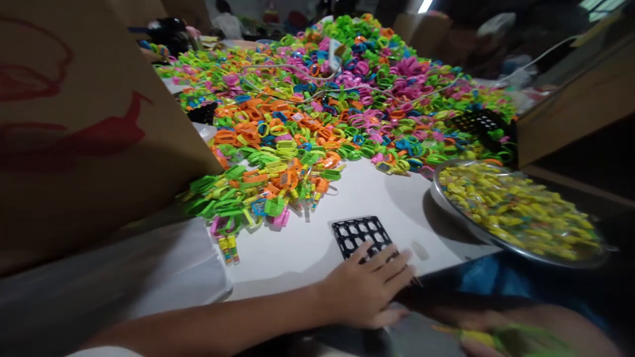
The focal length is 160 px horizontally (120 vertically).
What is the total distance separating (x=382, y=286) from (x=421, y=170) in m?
0.489

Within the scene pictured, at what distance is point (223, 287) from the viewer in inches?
10.25

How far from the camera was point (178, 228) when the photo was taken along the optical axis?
0.322 meters

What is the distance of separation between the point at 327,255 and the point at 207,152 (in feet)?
1.248

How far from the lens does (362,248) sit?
0.297 metres

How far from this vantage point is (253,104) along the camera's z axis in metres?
0.532

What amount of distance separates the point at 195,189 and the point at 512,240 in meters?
0.682

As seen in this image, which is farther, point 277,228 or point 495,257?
point 495,257

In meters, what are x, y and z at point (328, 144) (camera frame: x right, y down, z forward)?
(0.057, -0.166, 0.565)

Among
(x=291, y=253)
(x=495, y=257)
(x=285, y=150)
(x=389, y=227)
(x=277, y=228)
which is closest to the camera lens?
(x=291, y=253)

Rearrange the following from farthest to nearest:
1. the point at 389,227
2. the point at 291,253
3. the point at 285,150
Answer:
the point at 285,150, the point at 389,227, the point at 291,253

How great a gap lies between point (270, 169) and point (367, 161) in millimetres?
354

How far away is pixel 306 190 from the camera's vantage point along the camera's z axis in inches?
15.16

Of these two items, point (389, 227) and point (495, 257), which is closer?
point (389, 227)

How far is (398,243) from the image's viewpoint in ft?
1.167

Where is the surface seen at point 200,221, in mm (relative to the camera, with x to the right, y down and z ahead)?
(-238, 118, 330)

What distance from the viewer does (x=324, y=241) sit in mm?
336

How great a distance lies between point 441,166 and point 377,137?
9.63 inches

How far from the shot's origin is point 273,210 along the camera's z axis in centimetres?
33.3

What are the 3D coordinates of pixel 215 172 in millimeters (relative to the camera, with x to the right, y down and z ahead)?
(-241, -23, 390)

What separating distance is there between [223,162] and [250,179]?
146 millimetres

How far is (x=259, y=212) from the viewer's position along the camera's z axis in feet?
1.138

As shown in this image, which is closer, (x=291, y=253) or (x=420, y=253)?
(x=291, y=253)
